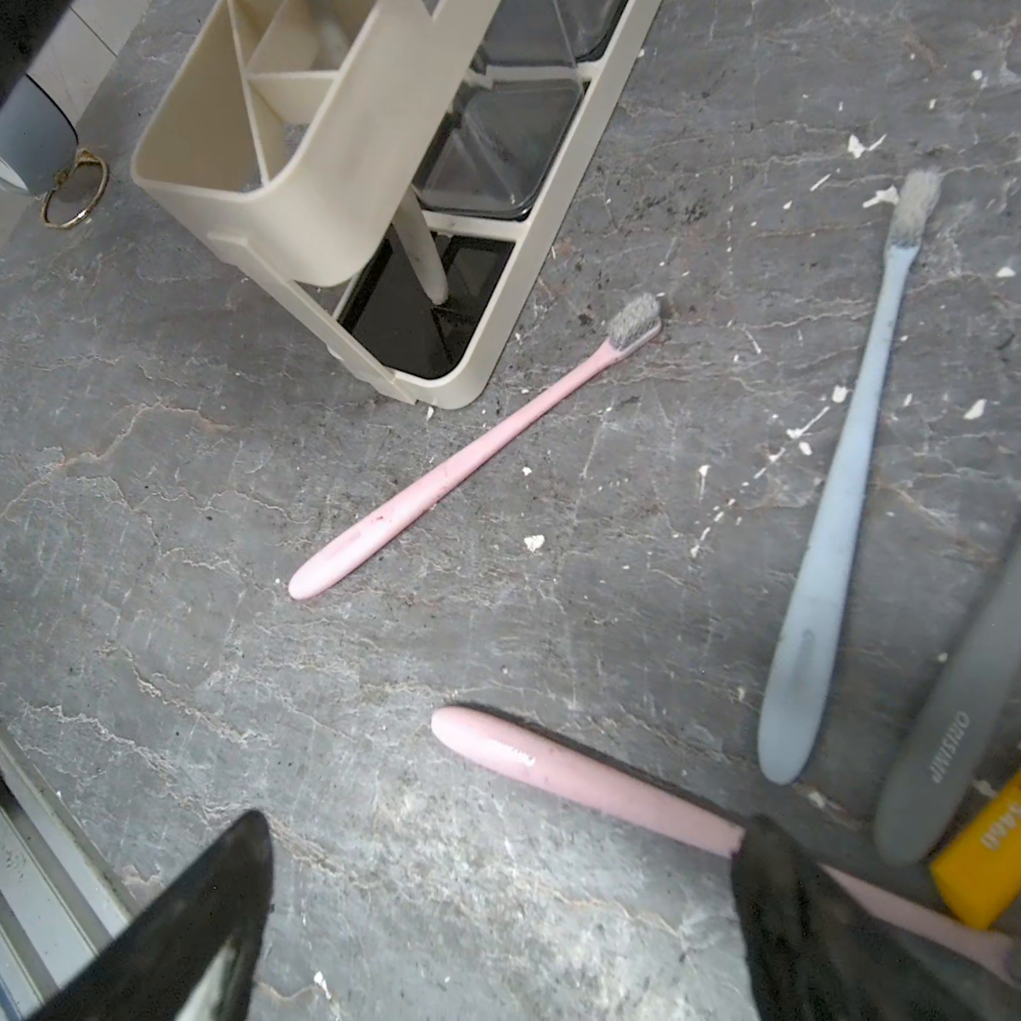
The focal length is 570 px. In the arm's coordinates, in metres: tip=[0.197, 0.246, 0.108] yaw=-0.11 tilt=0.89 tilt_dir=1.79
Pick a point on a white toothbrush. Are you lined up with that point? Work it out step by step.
White toothbrush: at (807, 650)
Where the gripper would land if lowered straight down: (624, 796)
Gap right in the picture: about 0.056 m
Gap up in the picture: about 0.038 m
Picture right, in the arm's axes = (cos(yaw), sin(yaw)) = (cos(-0.11), sin(-0.11)) = (0.994, -0.110)
Picture up, in the arm's axes = (-sin(yaw), cos(yaw)) = (0.110, 0.994)
Move = gap right * picture right + gap up * picture up = 0.056 * (0.994, -0.110) + 0.038 * (0.110, 0.994) = (0.060, 0.032) m
New position = tip + move = (0.197, 0.246) + (0.060, 0.032) = (0.257, 0.278) m
Distance to move = sqrt(0.060^2 + 0.032^2) = 0.068 m
Lined up (within 0.02 m)? 0.068 >= 0.02, so no
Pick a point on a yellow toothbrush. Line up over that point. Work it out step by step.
Yellow toothbrush: at (999, 852)
Where the gripper would land if lowered straight down: (624, 796)
Gap right in the picture: about 0.091 m
Gap up in the picture: about -0.008 m
Picture right, in the arm's axes = (cos(yaw), sin(yaw)) = (cos(-0.11), sin(-0.11)) = (0.994, -0.110)
Picture up, in the arm's axes = (-sin(yaw), cos(yaw)) = (0.110, 0.994)
Move = gap right * picture right + gap up * picture up = 0.091 * (0.994, -0.110) + (-0.008) * (0.110, 0.994) = (0.090, -0.018) m
New position = tip + move = (0.197, 0.246) + (0.090, -0.018) = (0.287, 0.228) m
Distance to move = sqrt(0.090^2 + (-0.018)^2) = 0.092 m
Already lined up (within 0.02 m)? 0.092 >= 0.02, so no
